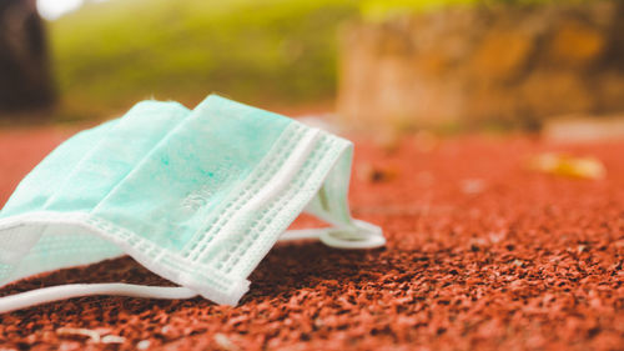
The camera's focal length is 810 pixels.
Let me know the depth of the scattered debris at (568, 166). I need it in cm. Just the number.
64

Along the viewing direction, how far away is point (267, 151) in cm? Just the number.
40

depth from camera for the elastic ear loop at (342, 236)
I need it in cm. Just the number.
43

